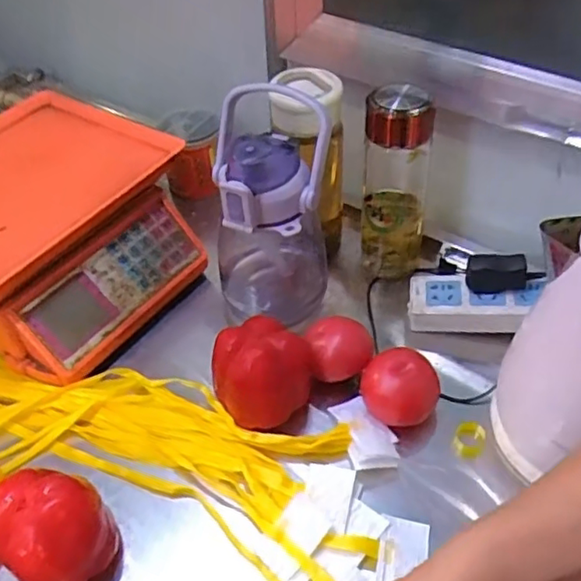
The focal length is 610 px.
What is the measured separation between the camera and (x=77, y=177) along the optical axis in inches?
26.14

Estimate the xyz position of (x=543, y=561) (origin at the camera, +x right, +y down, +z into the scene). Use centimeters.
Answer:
(13.0, 13.9, 31.5)

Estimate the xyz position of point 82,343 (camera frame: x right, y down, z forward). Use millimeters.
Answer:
(-205, 52, 604)

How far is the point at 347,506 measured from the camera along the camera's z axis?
1.640 ft

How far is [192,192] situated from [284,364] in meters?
0.371

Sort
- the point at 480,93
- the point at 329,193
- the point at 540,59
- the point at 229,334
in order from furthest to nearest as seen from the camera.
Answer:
the point at 540,59 > the point at 329,193 > the point at 480,93 > the point at 229,334

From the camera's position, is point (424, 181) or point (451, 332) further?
point (424, 181)

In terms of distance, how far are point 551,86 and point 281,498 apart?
1.422 ft

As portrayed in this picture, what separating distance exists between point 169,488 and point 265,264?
10.23 inches

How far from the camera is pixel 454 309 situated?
24.49 inches

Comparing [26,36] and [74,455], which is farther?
[26,36]

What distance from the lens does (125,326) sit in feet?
2.076

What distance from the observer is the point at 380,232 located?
66.9 cm

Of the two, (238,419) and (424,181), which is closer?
(238,419)

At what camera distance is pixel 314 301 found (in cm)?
67.9

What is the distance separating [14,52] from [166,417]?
102.2 centimetres

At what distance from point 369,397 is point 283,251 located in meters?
0.193

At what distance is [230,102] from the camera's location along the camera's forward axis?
1.856 ft

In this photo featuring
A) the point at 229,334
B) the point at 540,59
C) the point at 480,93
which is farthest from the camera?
the point at 540,59

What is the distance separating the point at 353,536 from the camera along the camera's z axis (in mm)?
477

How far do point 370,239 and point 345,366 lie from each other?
18.1 cm

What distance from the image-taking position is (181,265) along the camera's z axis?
2.250ft

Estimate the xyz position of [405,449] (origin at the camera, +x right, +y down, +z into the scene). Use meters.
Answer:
(0.105, 0.145, 0.559)
